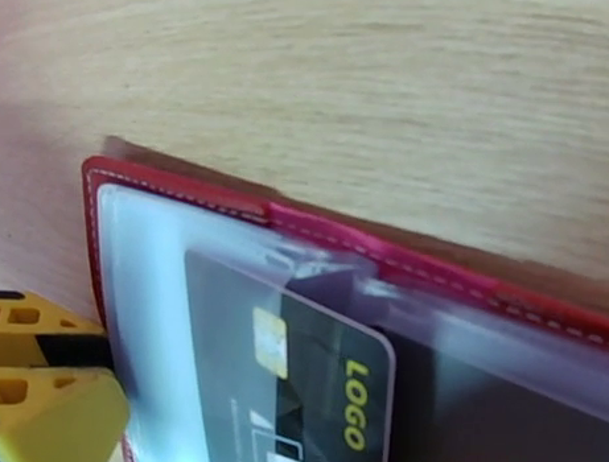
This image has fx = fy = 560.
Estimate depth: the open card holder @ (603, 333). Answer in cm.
About 6.4 centimeters from the camera.

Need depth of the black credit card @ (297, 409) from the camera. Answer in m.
Estimated at 0.095 meters.

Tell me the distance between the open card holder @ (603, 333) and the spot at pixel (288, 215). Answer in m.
They're about 0.055 meters apart.

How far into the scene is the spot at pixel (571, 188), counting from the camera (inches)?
It's 2.6 inches away.

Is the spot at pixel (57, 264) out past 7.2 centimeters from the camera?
Yes

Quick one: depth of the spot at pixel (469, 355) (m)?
The spot at pixel (469, 355) sits about 0.076 meters away.

